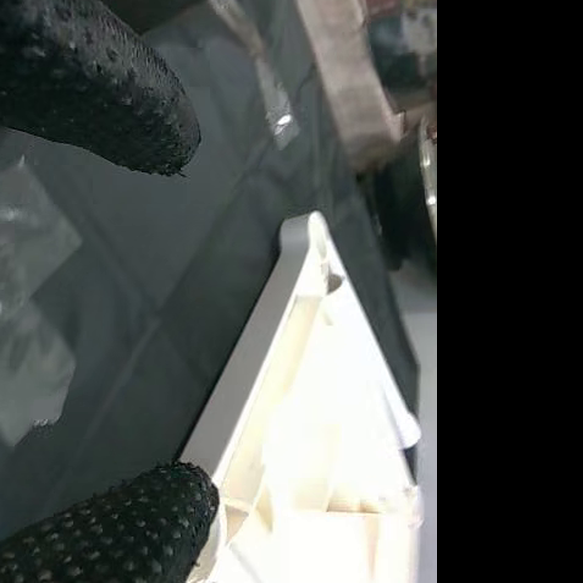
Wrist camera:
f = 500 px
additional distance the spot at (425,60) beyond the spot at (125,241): 79.4 cm
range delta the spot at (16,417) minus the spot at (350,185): -53.1 cm
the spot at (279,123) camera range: 53.7 cm
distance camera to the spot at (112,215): 29.9 cm
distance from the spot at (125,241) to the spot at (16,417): 12.2 cm
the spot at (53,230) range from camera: 26.1 cm
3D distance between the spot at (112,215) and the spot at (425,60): 107.6 cm
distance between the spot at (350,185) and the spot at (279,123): 26.6 cm
